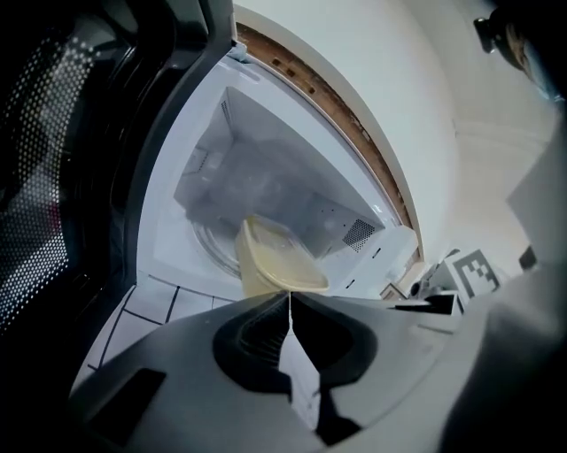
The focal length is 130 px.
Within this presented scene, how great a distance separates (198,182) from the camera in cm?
26.7

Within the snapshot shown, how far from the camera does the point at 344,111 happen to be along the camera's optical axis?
49.9 cm

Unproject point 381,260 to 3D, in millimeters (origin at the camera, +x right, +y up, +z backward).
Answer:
(185, -66, -220)

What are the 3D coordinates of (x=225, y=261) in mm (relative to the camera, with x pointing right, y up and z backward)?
(-79, -47, -166)

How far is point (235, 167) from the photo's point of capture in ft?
1.08

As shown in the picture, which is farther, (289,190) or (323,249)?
(289,190)

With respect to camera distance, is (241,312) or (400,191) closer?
(241,312)

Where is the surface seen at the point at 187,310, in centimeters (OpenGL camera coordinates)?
(-11.9, -10.4, -12.6)

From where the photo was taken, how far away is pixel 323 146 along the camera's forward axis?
0.11 m

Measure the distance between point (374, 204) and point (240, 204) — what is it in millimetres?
328

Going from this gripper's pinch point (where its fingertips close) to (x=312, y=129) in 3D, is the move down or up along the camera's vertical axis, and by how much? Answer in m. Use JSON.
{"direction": "up", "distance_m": 0.140}

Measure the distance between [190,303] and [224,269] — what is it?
0.216ft

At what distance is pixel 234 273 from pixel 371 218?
0.23 m

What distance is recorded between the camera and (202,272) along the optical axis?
138 mm

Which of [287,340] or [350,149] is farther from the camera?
[287,340]

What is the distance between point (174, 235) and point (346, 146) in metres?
0.23

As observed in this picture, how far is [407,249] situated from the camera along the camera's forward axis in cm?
20.1

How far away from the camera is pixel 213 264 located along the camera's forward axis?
156 millimetres

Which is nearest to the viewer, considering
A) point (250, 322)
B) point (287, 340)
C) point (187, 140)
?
point (250, 322)

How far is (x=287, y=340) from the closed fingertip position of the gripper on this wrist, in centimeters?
13.8

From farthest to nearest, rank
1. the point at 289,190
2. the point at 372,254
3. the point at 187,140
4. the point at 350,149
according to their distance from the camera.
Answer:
1. the point at 289,190
2. the point at 372,254
3. the point at 350,149
4. the point at 187,140

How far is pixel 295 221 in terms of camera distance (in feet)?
1.45

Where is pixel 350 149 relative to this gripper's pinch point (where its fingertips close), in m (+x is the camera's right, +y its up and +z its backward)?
(0.061, 0.134, -0.010)

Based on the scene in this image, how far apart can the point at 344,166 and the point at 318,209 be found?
24.6 centimetres

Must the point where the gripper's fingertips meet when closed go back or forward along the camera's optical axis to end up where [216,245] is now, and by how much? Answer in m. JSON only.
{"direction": "forward", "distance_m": 0.073}

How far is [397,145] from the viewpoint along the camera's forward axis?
1.670ft

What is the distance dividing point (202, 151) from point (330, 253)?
0.33 metres
